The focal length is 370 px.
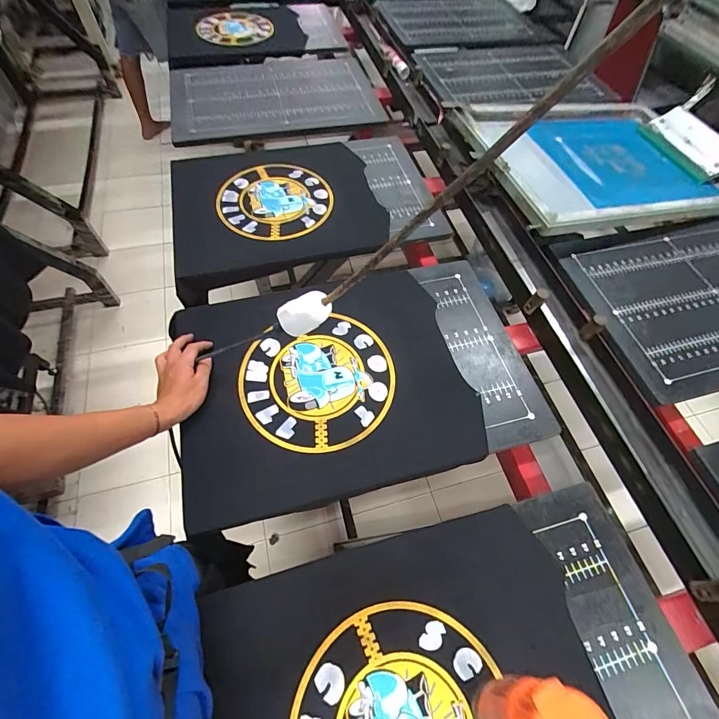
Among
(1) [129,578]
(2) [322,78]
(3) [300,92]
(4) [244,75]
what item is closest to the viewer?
(1) [129,578]

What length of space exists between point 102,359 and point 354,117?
152.9 centimetres

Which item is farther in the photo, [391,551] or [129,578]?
[391,551]

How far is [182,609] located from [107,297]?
1.904m

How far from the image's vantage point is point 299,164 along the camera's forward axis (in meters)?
0.999

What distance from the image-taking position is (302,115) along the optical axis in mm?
1146

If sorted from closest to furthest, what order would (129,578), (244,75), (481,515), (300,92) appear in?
(129,578) → (481,515) → (300,92) → (244,75)

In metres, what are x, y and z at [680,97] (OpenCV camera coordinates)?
(1.497, -1.224, 1.729)

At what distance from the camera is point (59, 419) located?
0.446 meters

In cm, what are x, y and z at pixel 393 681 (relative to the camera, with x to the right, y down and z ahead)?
(4.1, 38.8, 44.6)

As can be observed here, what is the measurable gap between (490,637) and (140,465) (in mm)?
1411

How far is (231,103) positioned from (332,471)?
122.6cm

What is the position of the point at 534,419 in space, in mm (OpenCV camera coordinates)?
(293, 101, 619)

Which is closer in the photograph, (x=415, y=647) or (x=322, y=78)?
(x=415, y=647)

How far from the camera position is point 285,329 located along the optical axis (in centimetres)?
45.5

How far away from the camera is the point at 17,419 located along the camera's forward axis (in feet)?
1.360

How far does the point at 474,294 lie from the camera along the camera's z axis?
0.754m

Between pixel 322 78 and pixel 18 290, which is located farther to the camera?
pixel 322 78

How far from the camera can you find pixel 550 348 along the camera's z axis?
71.3cm

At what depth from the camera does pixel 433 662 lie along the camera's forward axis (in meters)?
0.457

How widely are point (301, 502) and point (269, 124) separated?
3.543ft

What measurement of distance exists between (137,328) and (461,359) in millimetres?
1752

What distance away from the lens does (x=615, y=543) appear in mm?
529
